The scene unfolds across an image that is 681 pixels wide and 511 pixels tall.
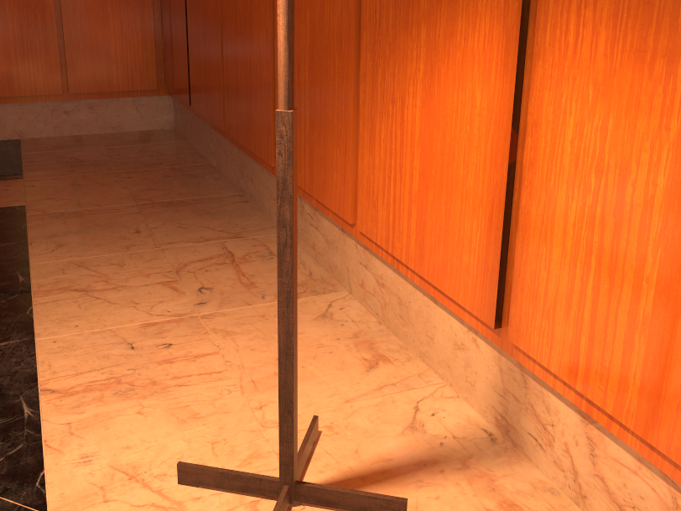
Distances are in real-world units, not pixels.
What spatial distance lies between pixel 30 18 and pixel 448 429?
13.3 feet

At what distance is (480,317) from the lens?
176 centimetres

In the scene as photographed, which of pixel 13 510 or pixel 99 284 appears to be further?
pixel 99 284

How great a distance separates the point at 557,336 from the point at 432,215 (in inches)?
20.2

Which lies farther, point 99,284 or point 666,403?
point 99,284

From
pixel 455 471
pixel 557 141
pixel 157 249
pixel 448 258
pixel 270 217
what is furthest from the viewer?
pixel 270 217

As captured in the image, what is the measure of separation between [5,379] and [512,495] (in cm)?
135

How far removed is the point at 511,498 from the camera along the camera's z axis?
1.63 meters

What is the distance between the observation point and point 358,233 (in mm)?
2402

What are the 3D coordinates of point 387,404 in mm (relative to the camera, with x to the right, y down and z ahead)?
(120, 383, 1961)

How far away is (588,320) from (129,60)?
424cm

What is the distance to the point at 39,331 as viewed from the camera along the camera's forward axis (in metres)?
2.29

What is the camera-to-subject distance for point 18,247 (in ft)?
9.76

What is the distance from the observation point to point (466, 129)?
1706 millimetres

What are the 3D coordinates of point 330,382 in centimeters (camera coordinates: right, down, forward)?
(-3, 34, 206)

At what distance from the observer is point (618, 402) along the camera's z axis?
1.38m

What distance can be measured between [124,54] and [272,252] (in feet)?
8.68

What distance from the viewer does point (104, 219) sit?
10.9 feet

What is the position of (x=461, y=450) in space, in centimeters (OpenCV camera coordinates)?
(28, 45, 179)

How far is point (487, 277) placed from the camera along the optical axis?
1713 millimetres

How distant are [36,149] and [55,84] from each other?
0.52 meters

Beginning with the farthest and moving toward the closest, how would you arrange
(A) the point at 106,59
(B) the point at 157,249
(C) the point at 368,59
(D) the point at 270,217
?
(A) the point at 106,59
(D) the point at 270,217
(B) the point at 157,249
(C) the point at 368,59

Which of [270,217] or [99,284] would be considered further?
[270,217]
